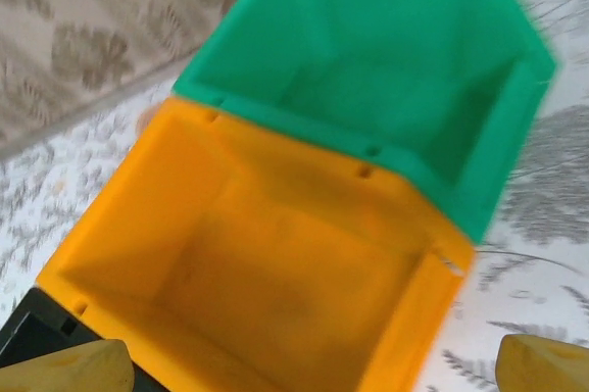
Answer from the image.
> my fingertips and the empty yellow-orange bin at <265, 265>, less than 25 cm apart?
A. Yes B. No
A. Yes
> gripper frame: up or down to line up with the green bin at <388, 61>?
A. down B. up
B. up
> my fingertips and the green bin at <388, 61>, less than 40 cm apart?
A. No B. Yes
B. Yes
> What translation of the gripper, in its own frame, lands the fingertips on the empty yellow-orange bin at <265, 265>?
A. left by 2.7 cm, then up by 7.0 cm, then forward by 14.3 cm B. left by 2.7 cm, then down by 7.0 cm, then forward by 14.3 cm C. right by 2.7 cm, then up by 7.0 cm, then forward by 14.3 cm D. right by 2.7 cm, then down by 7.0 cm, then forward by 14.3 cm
B. left by 2.7 cm, then down by 7.0 cm, then forward by 14.3 cm
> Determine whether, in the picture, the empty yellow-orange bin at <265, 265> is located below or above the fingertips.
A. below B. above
B. above
